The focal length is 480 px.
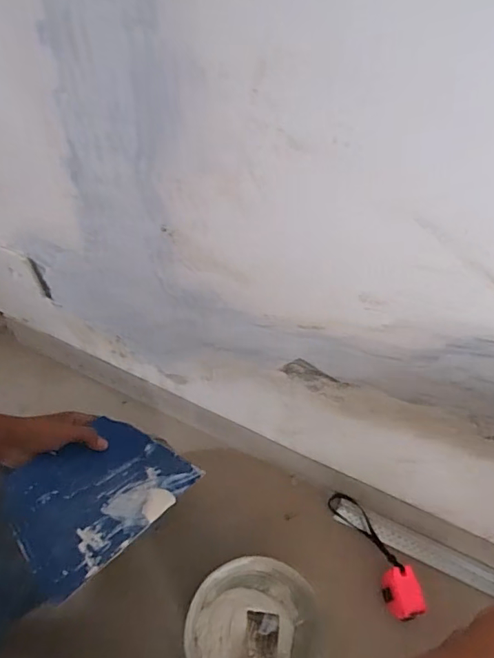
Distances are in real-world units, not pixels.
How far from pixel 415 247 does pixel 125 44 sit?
0.253 m

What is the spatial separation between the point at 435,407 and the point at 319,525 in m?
0.374

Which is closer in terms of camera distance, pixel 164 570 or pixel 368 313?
pixel 368 313

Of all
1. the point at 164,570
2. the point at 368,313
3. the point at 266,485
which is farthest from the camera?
the point at 266,485

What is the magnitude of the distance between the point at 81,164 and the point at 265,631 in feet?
2.122

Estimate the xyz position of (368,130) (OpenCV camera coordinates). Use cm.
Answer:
(7.8, -12.8, 32.3)

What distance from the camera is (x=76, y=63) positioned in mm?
377

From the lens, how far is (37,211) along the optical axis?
0.561 metres

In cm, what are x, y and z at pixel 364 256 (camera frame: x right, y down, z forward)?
(9.4, -5.8, 39.6)

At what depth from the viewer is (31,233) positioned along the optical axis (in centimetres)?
59.6

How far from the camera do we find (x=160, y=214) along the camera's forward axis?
46.6 cm

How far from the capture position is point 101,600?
0.676 metres

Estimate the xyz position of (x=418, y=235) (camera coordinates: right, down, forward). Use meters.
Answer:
(0.123, -0.067, 0.357)

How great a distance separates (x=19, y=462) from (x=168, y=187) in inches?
14.21

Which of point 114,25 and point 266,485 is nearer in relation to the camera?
point 114,25

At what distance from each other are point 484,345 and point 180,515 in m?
0.552

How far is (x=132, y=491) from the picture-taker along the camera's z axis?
550mm

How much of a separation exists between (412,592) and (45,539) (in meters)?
0.511

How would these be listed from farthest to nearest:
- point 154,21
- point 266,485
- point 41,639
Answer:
point 266,485 → point 41,639 → point 154,21

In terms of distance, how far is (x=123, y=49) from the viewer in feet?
1.143

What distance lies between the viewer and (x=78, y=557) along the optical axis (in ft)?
1.579

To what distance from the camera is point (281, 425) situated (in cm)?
70.4
